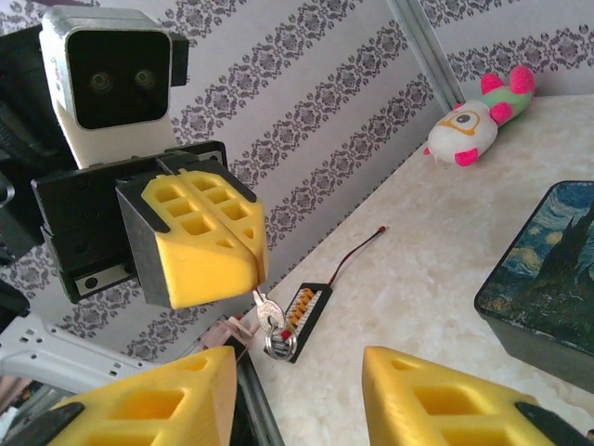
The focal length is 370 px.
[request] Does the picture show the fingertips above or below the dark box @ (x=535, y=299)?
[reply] below
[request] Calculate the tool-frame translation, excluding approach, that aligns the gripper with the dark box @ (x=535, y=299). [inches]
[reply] right 8, down 5
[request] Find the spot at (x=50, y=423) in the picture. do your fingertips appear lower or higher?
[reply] higher
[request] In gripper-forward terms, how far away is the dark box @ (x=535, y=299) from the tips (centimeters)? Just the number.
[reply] 19
